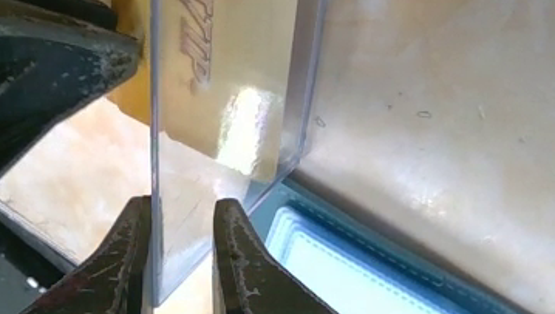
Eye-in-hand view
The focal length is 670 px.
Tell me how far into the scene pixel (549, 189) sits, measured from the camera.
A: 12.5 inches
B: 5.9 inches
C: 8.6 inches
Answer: B: 5.9 inches
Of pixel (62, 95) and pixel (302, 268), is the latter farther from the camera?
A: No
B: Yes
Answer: B: Yes
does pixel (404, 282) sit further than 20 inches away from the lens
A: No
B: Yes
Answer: A: No
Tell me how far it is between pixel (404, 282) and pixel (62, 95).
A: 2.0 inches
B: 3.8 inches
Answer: B: 3.8 inches
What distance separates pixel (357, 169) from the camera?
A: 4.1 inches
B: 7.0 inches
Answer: B: 7.0 inches
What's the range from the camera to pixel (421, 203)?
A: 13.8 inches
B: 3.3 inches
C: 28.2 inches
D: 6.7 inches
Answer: D: 6.7 inches
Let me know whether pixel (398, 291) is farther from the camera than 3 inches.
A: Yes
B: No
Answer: A: Yes
